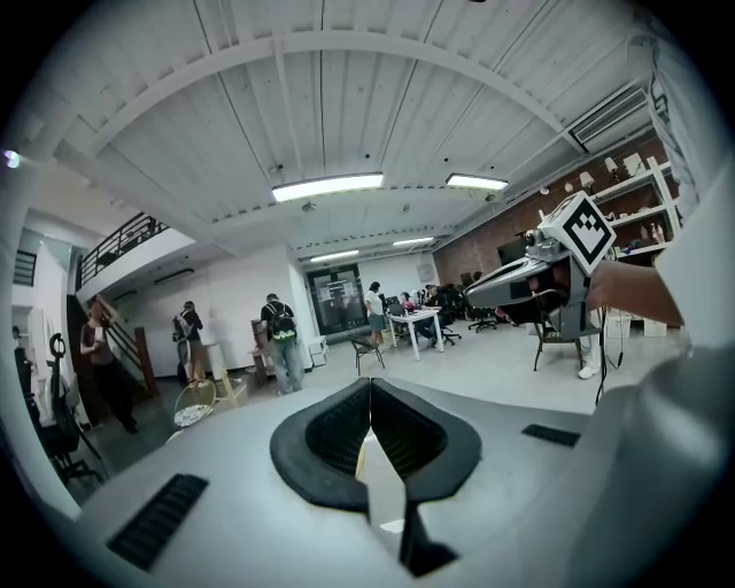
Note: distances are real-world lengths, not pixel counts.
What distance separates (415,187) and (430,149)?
86.6cm

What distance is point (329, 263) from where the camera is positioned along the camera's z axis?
504.2 cm

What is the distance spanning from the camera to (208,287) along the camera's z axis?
299.3cm

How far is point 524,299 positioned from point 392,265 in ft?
16.69

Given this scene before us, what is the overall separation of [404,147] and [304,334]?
380.1cm

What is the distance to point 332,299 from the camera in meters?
5.06

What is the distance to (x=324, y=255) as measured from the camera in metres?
4.03

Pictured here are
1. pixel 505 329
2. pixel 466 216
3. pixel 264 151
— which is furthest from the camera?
pixel 466 216

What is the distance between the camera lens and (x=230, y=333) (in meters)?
3.03

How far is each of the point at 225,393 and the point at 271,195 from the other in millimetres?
2972

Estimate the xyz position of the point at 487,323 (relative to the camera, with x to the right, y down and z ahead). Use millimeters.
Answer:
(2679, 678, 3389)

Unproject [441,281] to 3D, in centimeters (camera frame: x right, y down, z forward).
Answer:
(270.2, -40.4, 601.8)

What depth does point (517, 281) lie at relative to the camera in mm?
153

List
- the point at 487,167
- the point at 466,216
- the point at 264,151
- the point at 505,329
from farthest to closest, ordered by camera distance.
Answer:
the point at 466,216 → the point at 505,329 → the point at 487,167 → the point at 264,151

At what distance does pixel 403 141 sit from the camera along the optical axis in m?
1.60

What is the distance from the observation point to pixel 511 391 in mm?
1307

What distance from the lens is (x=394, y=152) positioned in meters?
1.76

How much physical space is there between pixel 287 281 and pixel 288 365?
1.75 m

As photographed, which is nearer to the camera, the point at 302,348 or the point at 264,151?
the point at 264,151

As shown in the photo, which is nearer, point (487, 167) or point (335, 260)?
point (487, 167)

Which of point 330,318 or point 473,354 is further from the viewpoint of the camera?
point 330,318

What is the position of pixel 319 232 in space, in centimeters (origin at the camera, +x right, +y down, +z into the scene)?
(-104.1, -132.6, 360.5)

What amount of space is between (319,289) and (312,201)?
302.6 cm
